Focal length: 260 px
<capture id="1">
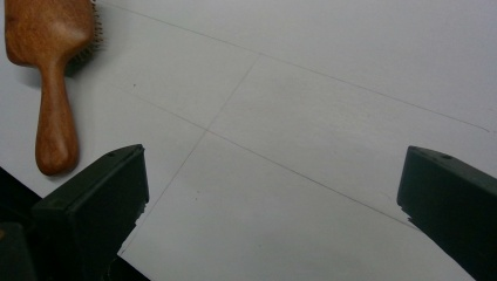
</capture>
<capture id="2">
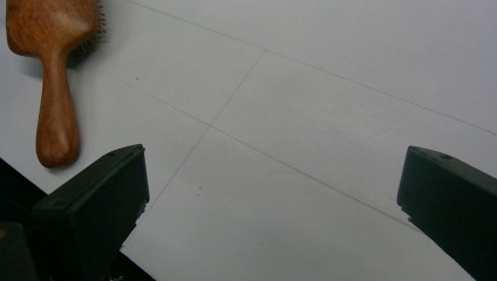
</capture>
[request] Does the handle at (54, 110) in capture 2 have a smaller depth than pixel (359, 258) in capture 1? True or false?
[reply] false
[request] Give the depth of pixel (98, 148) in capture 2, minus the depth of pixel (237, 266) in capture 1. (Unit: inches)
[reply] 1.8
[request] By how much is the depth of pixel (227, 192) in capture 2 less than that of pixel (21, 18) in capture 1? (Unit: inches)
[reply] 2.0
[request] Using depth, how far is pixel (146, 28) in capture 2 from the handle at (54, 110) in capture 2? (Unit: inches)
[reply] 4.9
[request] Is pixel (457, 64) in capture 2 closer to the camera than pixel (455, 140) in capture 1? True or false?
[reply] false
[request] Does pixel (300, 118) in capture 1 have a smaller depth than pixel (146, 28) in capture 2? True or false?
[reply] true
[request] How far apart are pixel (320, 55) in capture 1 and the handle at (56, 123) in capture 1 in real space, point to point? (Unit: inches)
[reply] 9.1
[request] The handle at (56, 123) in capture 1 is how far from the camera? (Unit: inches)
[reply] 7.9
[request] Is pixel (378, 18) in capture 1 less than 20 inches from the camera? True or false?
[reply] true
